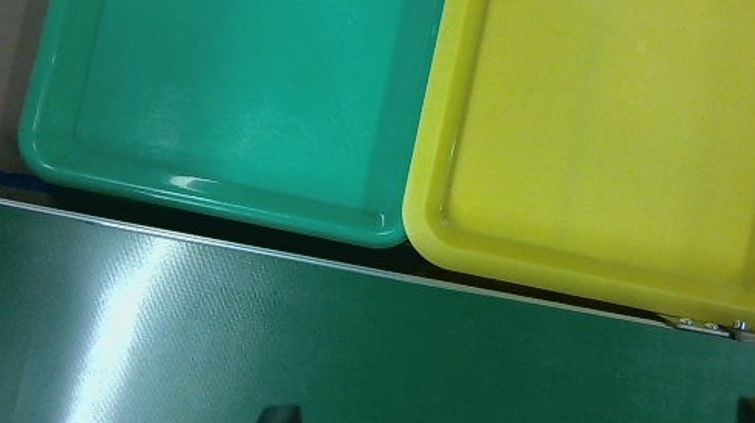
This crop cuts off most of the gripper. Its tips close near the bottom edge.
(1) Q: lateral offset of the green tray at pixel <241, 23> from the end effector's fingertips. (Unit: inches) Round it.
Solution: left by 6 inches
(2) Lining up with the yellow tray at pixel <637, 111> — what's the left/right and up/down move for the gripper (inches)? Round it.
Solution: right by 4 inches; up by 2 inches
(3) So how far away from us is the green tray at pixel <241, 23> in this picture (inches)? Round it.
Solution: 18 inches
